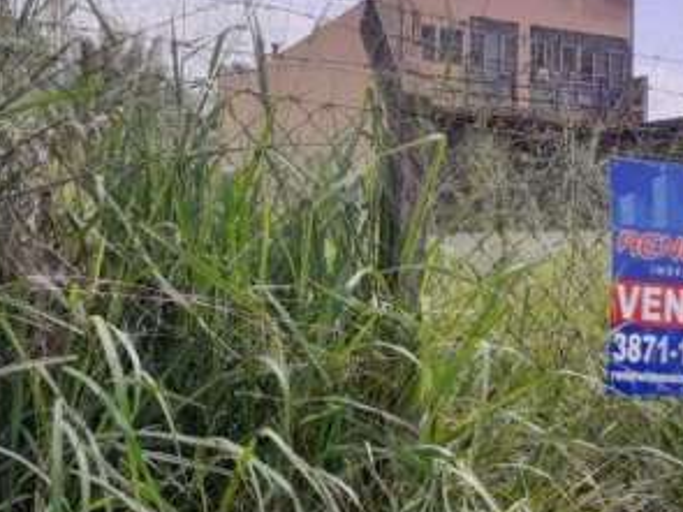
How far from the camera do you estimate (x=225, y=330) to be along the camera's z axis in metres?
2.93

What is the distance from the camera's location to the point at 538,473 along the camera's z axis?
122 inches

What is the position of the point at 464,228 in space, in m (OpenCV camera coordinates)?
(0.35, -0.08, 3.68)

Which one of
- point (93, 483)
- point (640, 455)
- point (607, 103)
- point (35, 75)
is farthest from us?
point (607, 103)

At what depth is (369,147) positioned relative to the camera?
3.37 metres

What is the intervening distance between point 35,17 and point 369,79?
85 centimetres

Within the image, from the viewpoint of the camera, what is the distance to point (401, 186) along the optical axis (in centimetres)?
325

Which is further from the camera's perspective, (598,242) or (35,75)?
(598,242)

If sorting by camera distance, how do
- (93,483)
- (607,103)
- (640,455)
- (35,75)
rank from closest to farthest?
(93,483), (35,75), (640,455), (607,103)

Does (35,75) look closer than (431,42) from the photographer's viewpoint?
Yes

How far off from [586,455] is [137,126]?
4.85ft

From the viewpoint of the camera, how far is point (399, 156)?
323 centimetres

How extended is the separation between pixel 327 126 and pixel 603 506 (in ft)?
4.03

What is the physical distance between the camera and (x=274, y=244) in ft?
10.3

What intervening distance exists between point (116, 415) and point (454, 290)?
1.07 m

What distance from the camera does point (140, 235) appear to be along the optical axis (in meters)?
2.98

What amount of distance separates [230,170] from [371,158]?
0.36 m

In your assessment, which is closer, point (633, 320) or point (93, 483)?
point (93, 483)

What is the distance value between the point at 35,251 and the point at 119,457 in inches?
19.3

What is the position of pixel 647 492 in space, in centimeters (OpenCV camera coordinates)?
(86, 67, 365)

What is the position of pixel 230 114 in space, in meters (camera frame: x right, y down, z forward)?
(-0.27, -0.35, 3.27)

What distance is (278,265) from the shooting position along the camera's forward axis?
3149mm

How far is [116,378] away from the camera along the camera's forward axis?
2.64 m
